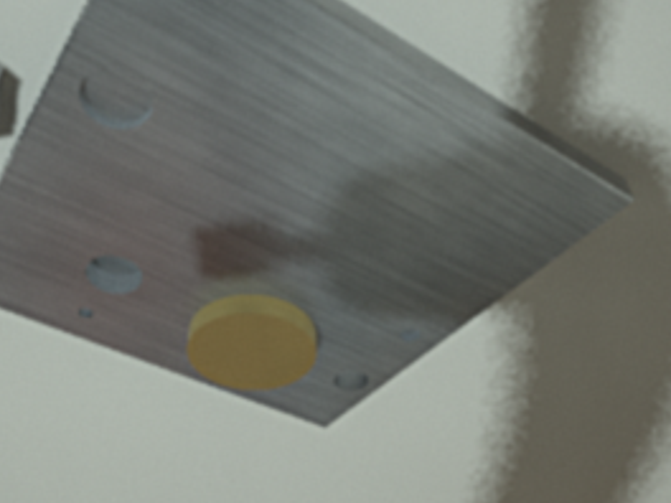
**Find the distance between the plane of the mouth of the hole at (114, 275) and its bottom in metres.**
~0.008 meters

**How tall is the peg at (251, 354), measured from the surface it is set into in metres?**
~0.007 meters

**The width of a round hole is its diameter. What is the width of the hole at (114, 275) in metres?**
~0.017 meters

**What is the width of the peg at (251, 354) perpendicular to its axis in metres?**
~0.041 meters

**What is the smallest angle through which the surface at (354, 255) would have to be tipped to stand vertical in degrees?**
~90 degrees

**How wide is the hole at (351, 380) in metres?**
~0.012 meters

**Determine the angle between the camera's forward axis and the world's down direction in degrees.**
~46 degrees

